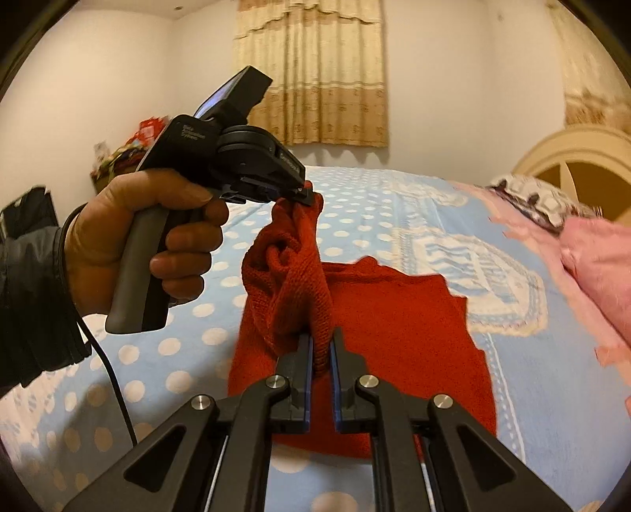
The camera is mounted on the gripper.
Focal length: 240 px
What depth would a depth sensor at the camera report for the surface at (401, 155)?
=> approx. 1869 mm
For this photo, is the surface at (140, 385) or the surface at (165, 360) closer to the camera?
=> the surface at (140, 385)
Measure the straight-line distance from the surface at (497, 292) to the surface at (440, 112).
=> approx. 2020 mm
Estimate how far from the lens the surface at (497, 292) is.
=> approx. 310 mm
